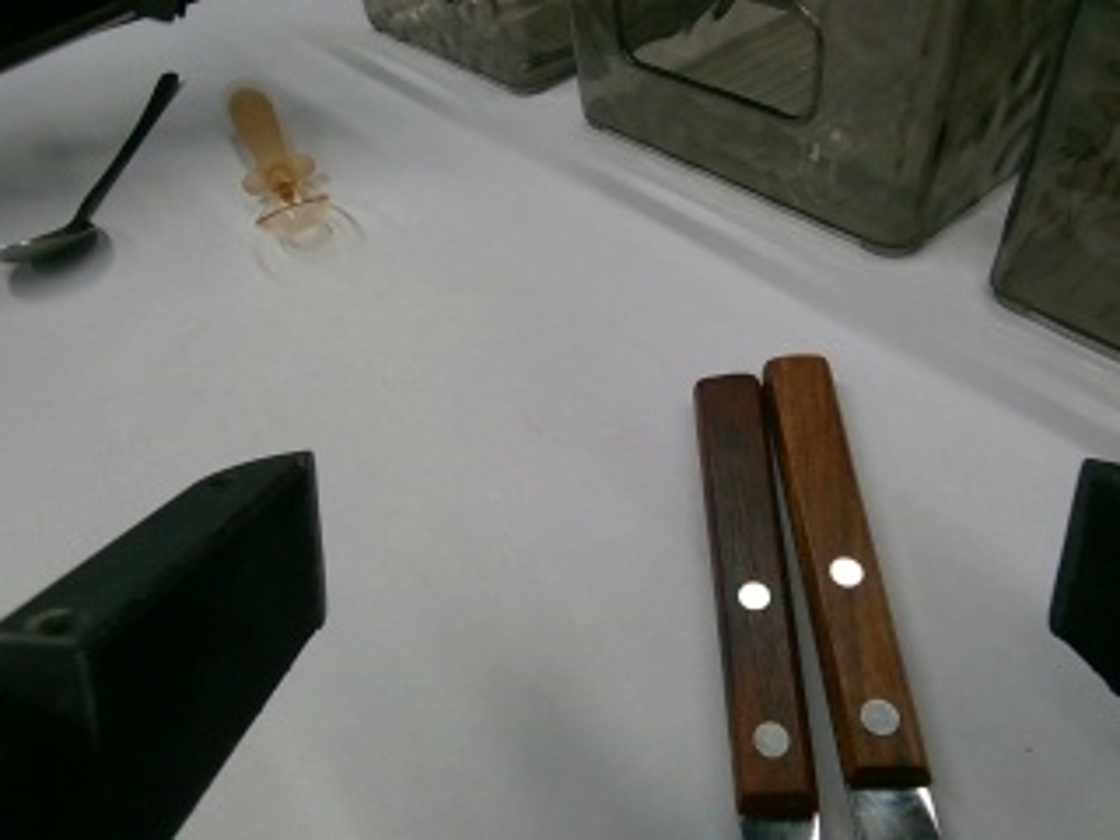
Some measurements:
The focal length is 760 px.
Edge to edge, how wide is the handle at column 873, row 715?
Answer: Probably around 1.3 cm.
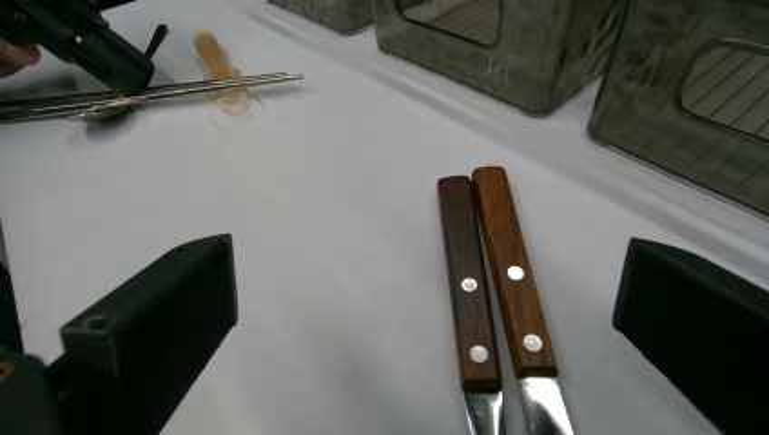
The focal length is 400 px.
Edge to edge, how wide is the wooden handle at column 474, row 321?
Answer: Probably around 1.3 cm.
